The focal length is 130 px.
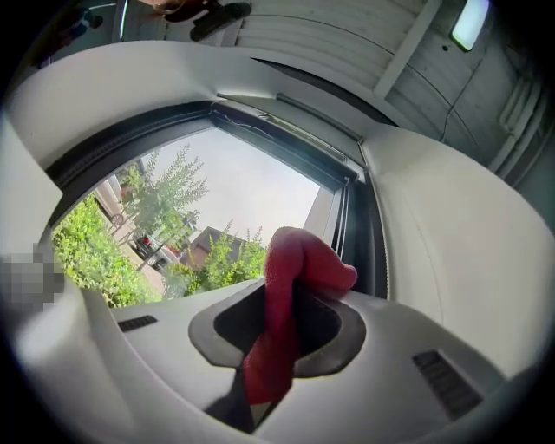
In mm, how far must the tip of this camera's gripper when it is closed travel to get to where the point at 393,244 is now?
241

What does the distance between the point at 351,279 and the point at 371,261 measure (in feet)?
0.481

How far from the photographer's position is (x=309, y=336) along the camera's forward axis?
0.242 feet

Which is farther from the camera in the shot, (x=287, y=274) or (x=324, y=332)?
(x=287, y=274)

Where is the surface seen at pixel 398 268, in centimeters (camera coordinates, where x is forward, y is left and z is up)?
(16.3, -19.3, -8.3)

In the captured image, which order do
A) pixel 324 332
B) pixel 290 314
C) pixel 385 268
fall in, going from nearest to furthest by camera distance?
1. pixel 324 332
2. pixel 290 314
3. pixel 385 268

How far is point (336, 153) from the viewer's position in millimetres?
440

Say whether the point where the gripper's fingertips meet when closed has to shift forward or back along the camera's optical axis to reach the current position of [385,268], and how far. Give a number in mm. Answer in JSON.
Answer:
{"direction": "forward", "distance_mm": 70}

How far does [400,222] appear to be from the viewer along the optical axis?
0.210 meters

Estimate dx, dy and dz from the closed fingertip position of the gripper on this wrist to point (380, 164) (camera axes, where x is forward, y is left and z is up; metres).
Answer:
(0.304, -0.389, 0.257)

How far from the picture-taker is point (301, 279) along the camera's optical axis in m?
0.094

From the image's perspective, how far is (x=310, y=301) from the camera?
0.074 meters

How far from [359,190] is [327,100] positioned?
2.927 ft

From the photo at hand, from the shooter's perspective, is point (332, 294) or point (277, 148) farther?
point (277, 148)

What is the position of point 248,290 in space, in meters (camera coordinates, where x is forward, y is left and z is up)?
(0.079, 0.021, -0.049)

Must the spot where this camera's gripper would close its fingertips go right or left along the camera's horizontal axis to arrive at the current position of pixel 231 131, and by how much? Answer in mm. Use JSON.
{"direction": "left", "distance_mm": 210}

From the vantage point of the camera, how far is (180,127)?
376mm

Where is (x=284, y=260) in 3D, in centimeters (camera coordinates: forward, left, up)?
(9.2, -0.3, -3.1)

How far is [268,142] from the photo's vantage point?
0.457m

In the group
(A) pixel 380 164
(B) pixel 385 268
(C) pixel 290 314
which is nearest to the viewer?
(C) pixel 290 314

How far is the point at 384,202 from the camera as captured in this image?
29.2cm

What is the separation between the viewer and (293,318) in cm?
8.5

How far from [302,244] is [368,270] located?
171 mm

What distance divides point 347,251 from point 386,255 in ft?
0.240

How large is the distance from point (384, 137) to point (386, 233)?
1.853 ft

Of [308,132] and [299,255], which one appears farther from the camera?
[308,132]

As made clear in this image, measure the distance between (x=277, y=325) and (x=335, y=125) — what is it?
1144mm
